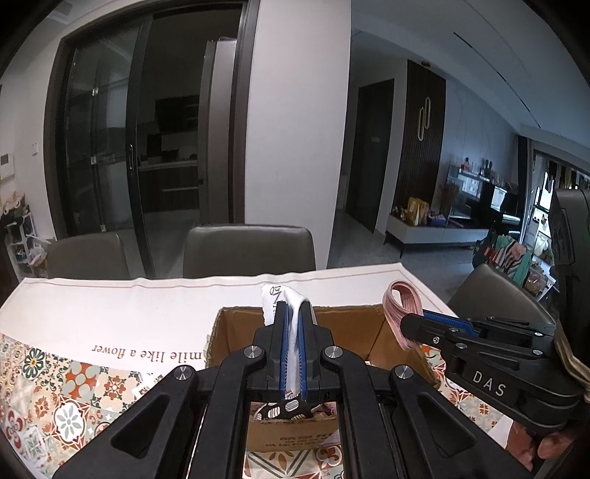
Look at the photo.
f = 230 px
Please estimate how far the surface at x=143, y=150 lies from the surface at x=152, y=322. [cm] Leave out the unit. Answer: 353.2
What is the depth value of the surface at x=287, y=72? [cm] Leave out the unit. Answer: 98.7
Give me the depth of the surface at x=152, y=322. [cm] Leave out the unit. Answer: 40.2
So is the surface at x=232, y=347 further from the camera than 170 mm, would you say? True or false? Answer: true
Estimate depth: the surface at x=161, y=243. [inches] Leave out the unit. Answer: 84.8
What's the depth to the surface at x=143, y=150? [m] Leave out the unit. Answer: 2.729
